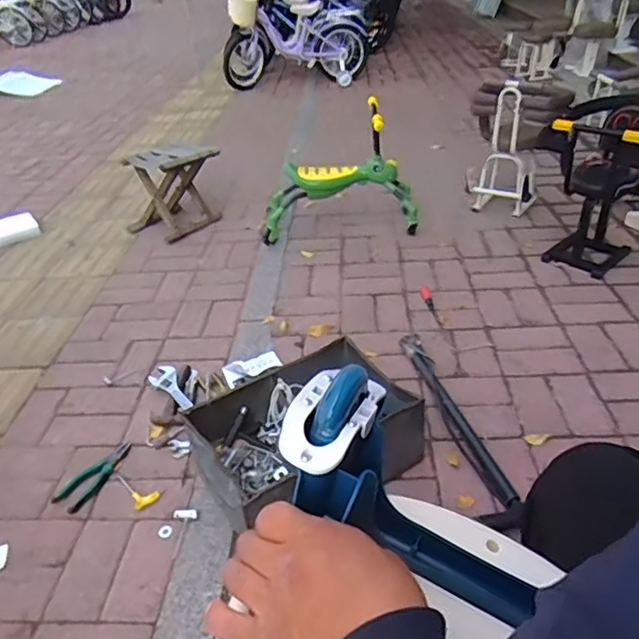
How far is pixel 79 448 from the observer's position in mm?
1232

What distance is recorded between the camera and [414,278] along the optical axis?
67.20 inches

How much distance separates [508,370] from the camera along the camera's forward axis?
1340mm

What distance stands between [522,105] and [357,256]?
70.5 centimetres

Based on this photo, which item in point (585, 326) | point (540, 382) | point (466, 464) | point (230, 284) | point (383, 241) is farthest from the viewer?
point (383, 241)

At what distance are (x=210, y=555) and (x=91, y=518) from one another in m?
0.257

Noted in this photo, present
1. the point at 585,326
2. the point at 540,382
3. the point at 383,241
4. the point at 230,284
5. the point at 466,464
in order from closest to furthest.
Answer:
the point at 466,464
the point at 540,382
the point at 585,326
the point at 230,284
the point at 383,241

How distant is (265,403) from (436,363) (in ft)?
1.487

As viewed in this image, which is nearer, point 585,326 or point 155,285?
point 585,326

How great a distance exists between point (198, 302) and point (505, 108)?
117.0 cm

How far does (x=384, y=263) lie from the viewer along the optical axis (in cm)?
184.6

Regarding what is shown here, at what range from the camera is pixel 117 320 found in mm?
1621

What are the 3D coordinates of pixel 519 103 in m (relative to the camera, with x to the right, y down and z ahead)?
(0.632, -0.681, 1.740)

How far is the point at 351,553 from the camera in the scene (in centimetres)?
33.4

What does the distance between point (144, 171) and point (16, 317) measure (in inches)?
27.52

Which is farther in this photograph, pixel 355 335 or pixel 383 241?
pixel 383 241

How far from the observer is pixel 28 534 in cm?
105.1

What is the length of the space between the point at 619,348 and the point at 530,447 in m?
0.406

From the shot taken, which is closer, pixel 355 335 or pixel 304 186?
pixel 355 335

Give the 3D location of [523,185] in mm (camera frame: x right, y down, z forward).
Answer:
(725, -475, 1961)

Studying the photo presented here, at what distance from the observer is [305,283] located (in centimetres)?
173.4

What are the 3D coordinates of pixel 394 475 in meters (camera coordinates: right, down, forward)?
(0.153, 0.321, 1.131)

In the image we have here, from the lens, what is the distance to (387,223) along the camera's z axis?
2.038 m
